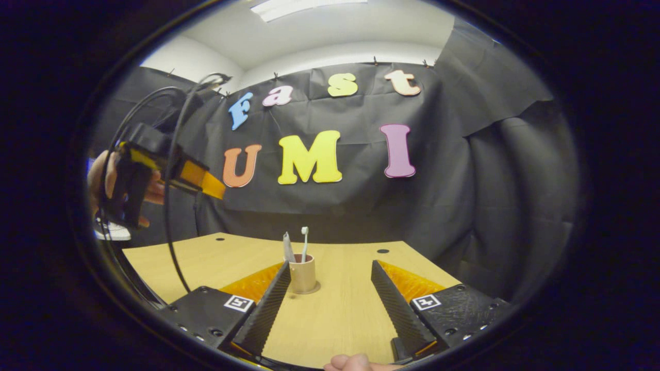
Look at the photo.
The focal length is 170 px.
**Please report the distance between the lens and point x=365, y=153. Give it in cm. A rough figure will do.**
76 centimetres

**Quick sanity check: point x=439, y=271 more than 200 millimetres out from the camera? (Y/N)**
Y

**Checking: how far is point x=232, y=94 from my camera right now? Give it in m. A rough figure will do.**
1.11 metres

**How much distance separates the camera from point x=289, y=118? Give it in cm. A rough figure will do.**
91 centimetres

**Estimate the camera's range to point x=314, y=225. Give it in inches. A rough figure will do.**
32 inches

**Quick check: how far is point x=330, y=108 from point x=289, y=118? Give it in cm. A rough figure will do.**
26 centimetres

